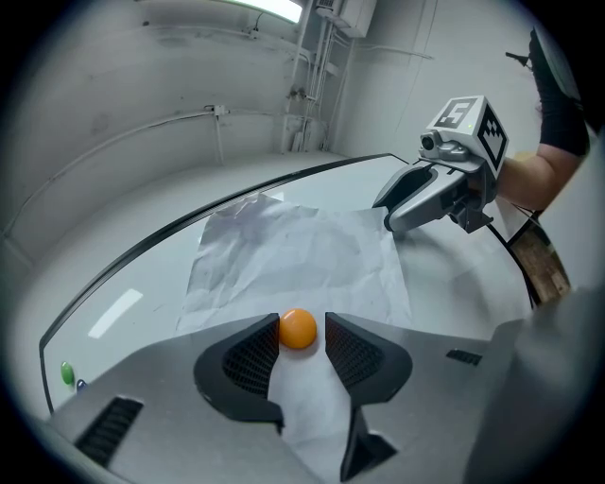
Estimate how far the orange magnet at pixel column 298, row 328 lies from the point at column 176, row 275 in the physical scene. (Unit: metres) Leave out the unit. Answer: 0.130
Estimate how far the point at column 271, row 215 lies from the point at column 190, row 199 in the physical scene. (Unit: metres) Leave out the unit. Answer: 0.949
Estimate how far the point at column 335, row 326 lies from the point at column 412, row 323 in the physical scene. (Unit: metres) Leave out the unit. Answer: 0.096
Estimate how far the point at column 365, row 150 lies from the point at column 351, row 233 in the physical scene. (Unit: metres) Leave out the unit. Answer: 2.227
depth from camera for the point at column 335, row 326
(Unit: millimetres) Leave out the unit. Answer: 85
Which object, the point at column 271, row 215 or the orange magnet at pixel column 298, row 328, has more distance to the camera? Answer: point at column 271, row 215
